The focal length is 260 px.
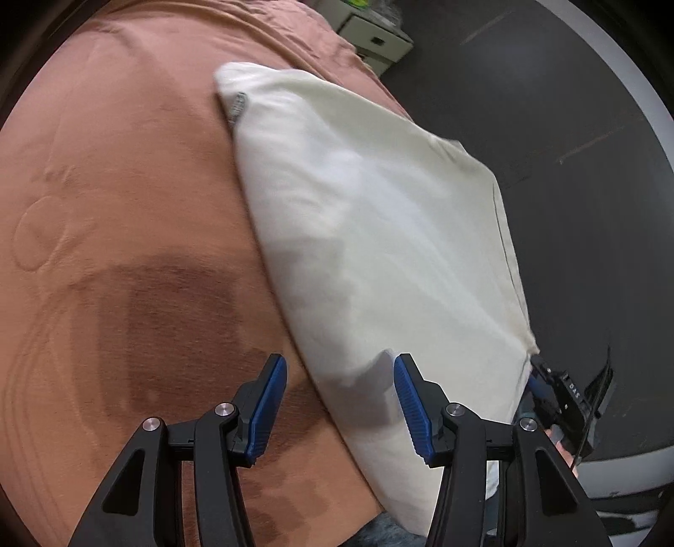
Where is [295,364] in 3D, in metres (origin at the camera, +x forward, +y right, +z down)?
(0.149, -0.026, 0.042)

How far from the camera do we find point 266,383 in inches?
3.65

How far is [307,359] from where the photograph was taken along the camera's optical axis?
0.135 metres

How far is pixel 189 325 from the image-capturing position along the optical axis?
119mm

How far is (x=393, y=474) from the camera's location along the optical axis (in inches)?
5.01

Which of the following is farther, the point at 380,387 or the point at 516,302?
the point at 516,302

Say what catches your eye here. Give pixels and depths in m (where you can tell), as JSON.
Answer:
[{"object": "cream garment", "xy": [371, 235], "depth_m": 0.139}, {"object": "brown blanket", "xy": [118, 210]}]

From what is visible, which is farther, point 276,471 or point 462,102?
point 462,102

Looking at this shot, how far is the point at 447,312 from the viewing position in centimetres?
17.0

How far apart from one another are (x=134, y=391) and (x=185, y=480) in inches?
2.13

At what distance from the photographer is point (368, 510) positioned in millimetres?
140

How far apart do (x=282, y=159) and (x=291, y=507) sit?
0.203 metres

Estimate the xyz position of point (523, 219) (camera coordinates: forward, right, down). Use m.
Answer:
(0.849, 0.769, -0.306)

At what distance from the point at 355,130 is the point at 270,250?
0.114 meters

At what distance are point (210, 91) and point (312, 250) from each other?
19.3cm

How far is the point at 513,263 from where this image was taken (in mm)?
285

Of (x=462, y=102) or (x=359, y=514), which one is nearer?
(x=359, y=514)

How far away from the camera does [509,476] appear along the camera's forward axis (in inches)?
2.10
